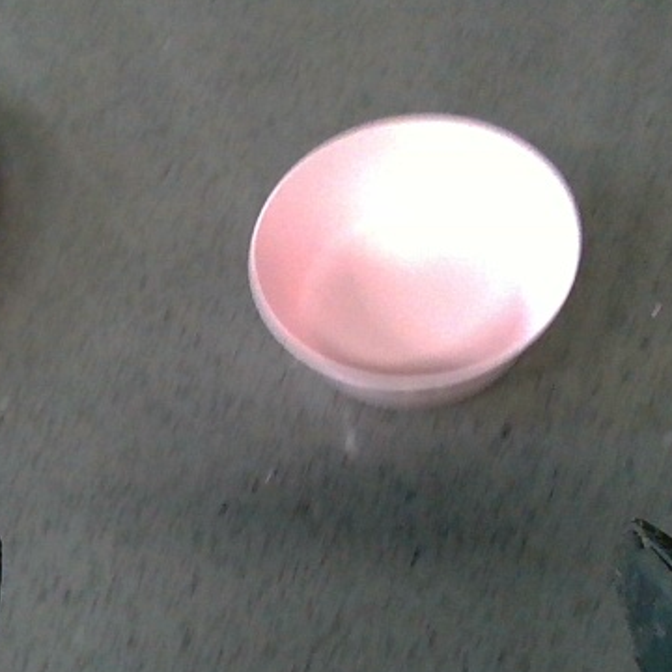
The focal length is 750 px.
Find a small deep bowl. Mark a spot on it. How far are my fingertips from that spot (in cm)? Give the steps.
Where the fingertips would meet: pixel (305, 542), depth ≈ 10.0 cm
Small deep bowl: pixel (419, 245), depth ≈ 31.7 cm
Forward = object depth − fingertip depth = 31.7 − 10.0 = 21.7 cm
Right of the fingertips ≈ 6.5 cm
Down from the fingertips ≈ -7.8 cm
Distance = √(forward² + right² + down²) = √(21.7² + 6.5² + (-7.8)²) = 24.0 cm
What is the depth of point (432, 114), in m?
0.354
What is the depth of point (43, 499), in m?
0.305
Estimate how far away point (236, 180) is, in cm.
36.2
